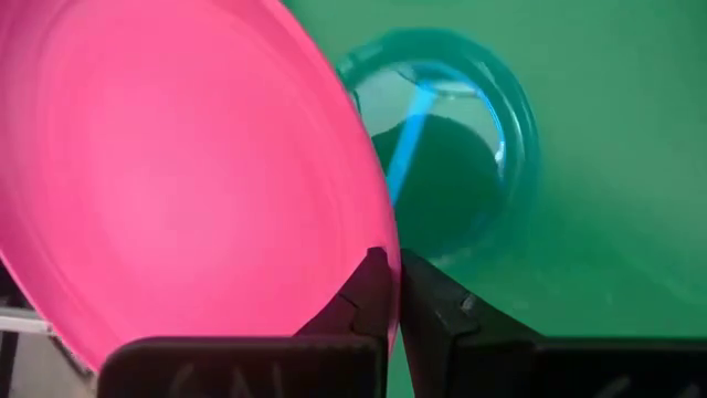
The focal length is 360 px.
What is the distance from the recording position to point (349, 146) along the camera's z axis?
0.344ft

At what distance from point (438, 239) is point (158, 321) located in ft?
0.519

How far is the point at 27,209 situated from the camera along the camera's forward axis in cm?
16.6

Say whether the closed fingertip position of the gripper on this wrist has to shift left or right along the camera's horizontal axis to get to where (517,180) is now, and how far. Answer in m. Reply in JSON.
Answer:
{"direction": "right", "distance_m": 0.082}

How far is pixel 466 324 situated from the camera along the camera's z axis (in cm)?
6.2

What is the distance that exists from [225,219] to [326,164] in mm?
52

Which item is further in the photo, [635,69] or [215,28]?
[635,69]

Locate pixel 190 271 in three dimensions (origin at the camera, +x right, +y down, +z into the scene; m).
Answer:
(-0.069, 0.030, 0.152)

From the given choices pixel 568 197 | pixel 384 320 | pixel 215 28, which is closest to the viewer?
pixel 384 320

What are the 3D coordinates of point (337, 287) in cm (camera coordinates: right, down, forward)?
(-0.6, 3.1, 12.7)

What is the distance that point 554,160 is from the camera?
0.193 metres

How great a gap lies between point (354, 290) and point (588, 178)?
167mm

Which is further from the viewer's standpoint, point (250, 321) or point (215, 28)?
point (250, 321)

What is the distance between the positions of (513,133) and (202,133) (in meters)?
0.163

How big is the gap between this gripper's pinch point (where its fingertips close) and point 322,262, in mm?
29

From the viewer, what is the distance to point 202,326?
0.510ft

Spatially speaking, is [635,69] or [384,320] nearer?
[384,320]

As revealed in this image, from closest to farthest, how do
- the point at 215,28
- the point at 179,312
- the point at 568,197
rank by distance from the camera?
the point at 215,28, the point at 179,312, the point at 568,197

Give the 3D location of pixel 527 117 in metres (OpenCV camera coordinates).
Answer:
(0.097, -0.046, 0.199)

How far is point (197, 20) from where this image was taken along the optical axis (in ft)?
0.376

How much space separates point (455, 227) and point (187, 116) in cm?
15.9

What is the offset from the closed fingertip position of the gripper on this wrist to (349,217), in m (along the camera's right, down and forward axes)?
(-0.012, -0.013, 0.006)

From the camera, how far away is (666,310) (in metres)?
0.171

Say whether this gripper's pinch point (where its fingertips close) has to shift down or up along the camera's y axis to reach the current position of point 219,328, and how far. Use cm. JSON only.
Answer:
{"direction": "down", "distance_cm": 3.6}

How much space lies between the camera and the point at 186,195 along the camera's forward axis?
0.143 metres

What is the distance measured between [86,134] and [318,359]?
16.4 cm

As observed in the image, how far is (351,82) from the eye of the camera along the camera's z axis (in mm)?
253
